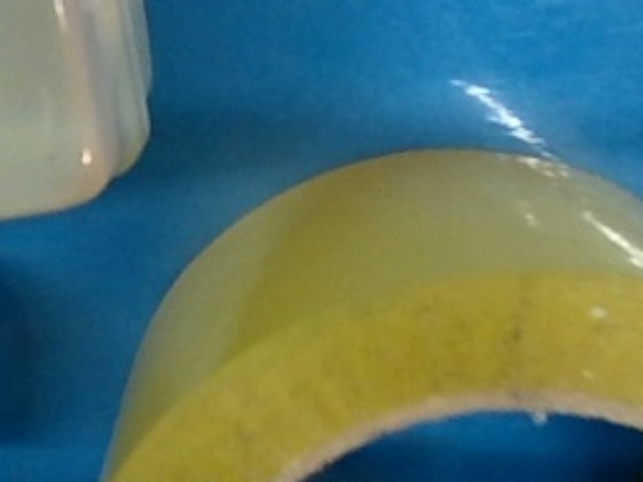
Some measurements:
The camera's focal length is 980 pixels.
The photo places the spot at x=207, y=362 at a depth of 11.3 centimeters.
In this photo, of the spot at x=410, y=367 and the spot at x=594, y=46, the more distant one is the spot at x=594, y=46.
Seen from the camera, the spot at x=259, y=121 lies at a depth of 14.6 centimeters.
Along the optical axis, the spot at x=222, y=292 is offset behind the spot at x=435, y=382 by 2.1 centimeters.
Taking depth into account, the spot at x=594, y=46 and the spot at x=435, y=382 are 6.3 centimeters apart.
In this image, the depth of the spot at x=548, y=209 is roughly 12.7 centimeters.
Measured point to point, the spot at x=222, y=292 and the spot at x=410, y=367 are 3.3 centimeters apart.
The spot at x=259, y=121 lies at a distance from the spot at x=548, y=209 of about 4.5 centimeters.
